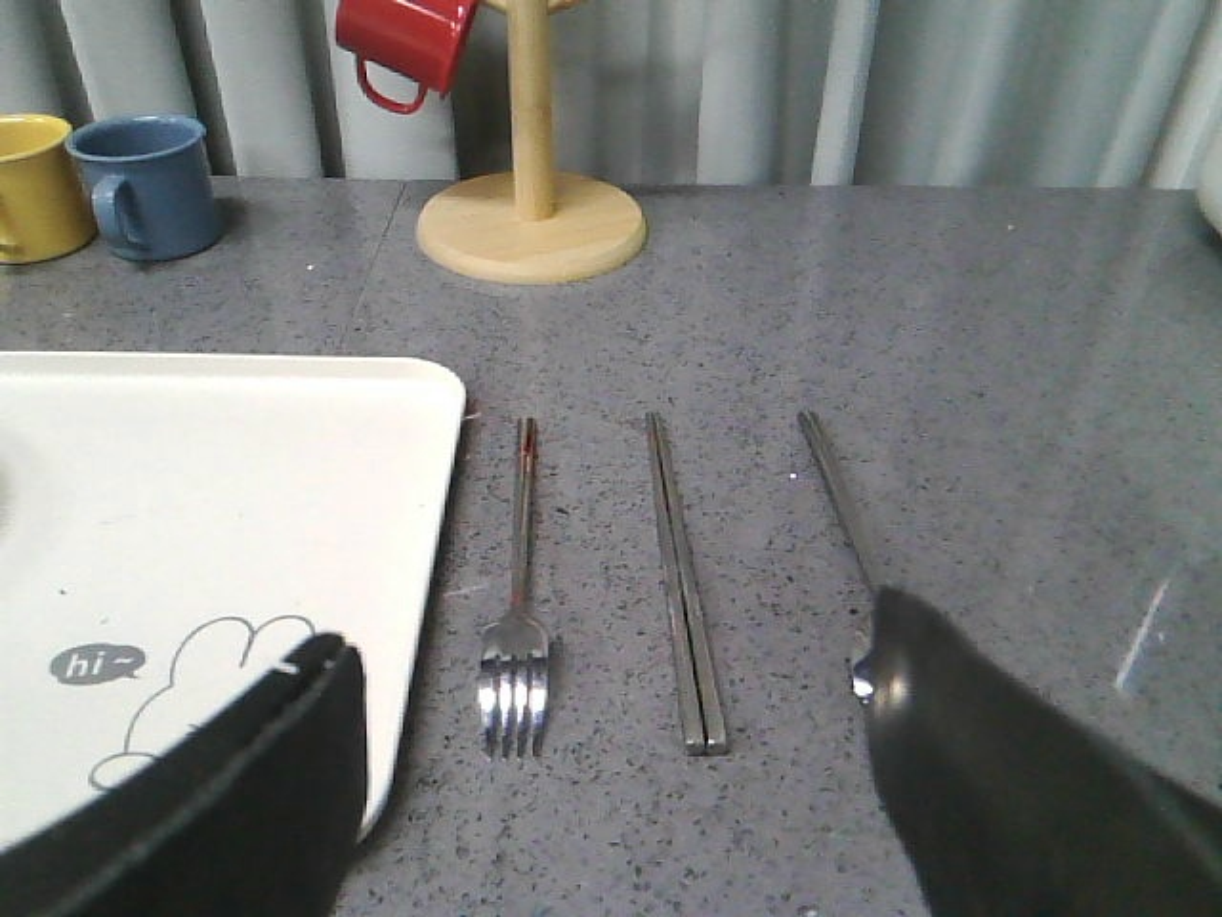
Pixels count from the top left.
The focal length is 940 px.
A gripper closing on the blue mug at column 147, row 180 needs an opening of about 7 centimeters.
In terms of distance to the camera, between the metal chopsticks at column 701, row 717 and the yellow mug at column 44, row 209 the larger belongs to the yellow mug.
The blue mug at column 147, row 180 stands 6 centimeters high.
